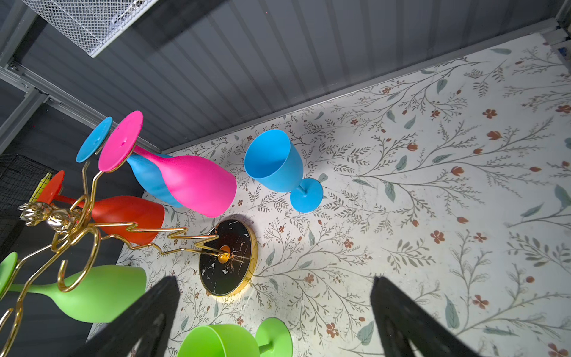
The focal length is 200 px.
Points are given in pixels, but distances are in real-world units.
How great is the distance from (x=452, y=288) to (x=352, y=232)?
141 mm

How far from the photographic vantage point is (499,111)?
1.055 feet

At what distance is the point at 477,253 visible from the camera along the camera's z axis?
0.267 m

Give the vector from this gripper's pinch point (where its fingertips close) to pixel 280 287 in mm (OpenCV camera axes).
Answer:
(12, 151, 284)

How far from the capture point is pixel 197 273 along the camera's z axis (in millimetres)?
491

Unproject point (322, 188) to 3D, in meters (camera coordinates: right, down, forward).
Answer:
(0.100, 0.028, 0.420)

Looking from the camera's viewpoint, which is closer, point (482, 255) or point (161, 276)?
point (482, 255)

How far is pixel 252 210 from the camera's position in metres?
0.490

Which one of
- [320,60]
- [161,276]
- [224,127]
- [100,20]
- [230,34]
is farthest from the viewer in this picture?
[224,127]

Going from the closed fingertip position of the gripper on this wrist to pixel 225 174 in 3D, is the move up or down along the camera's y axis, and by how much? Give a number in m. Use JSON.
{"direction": "up", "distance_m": 0.049}

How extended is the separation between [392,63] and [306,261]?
453mm

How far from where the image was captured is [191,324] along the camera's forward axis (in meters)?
0.440

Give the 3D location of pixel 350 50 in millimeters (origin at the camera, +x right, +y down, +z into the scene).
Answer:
(169, -257, 445)

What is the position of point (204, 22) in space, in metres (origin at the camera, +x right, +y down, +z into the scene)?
(-0.149, -0.301, 0.423)

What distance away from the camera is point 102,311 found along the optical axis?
0.985 ft

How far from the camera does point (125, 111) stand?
697mm

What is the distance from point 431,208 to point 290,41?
407 millimetres

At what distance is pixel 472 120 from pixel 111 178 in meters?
1.044

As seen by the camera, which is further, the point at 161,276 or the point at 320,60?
the point at 161,276

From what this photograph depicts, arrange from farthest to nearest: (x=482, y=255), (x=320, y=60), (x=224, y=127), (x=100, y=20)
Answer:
(x=224, y=127) > (x=320, y=60) > (x=100, y=20) > (x=482, y=255)

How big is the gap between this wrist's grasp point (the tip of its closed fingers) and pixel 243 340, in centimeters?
21.0

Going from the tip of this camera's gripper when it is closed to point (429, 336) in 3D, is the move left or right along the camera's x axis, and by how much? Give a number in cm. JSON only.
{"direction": "right", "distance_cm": 5.2}

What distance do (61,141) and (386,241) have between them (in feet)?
3.140

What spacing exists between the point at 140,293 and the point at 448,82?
2.183 ft

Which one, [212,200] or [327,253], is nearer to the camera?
[212,200]

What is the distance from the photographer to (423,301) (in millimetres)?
274

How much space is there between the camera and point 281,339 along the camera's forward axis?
33.8 cm
